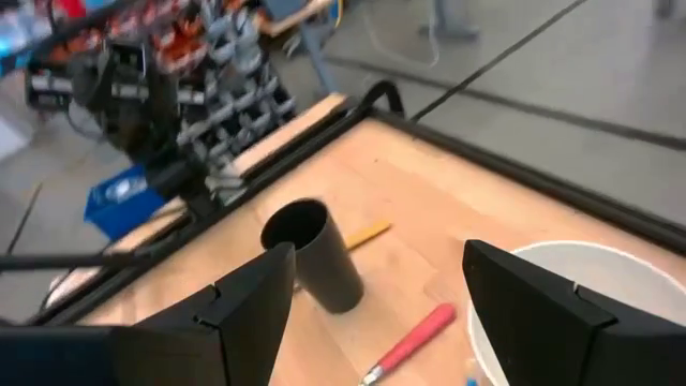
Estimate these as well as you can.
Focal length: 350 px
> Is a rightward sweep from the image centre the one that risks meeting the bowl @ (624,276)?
yes
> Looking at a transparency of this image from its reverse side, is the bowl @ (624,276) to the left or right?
left
